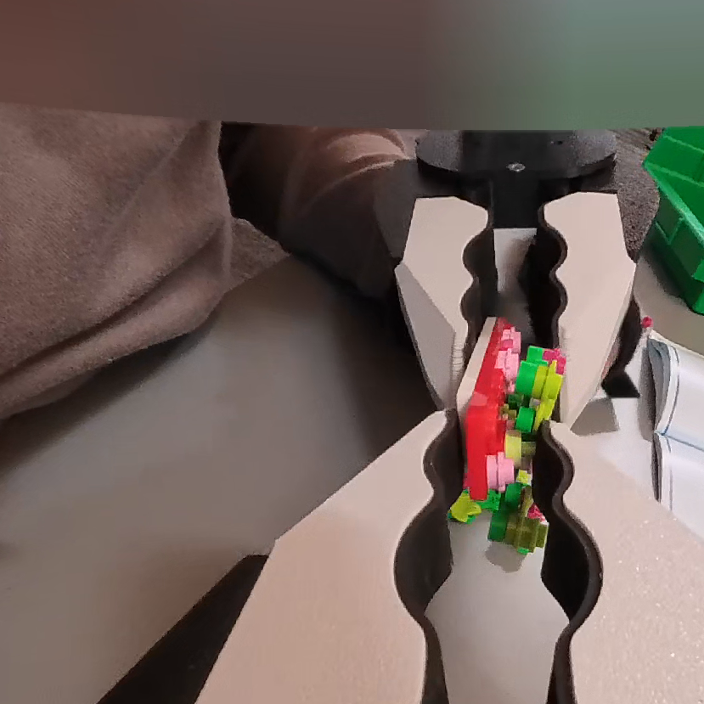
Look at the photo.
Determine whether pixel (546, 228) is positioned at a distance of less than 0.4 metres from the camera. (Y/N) Y.
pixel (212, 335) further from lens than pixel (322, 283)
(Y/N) N.
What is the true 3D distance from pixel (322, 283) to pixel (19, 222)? 0.206 metres.
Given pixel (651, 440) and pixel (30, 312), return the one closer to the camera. Pixel (30, 312).
